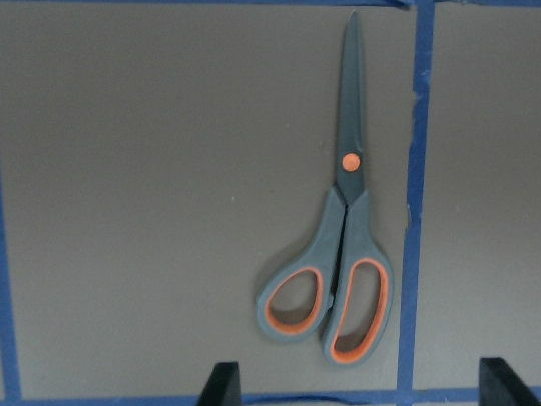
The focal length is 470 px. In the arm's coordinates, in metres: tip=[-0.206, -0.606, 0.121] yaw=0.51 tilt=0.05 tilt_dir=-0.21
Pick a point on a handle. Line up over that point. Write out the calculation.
Handle: at (359, 248)
Going straight down, the gripper lands at: (336, 278)
Offset right in the image ≈ 0.014 m
Offset up in the image ≈ 0.019 m
Image right, in the arm's axes = (cos(yaw), sin(yaw)) = (cos(0.51), sin(0.51)) = (0.873, 0.488)
Image up, in the arm's axes = (-sin(yaw), cos(yaw)) = (-0.488, 0.873)
Move = offset right × image right + offset up × image up = 0.014 × (0.873, 0.488) + 0.019 × (-0.488, 0.873) = (0.003, 0.023) m
Target = tip + move = (-0.206, -0.606) + (0.003, 0.023) = (-0.203, -0.583) m
Distance to move = √(0.003² + 0.023²) = 0.023 m
Lined up to begin with (within 0.02 m)? 0.023 ≥ 0.02, so no
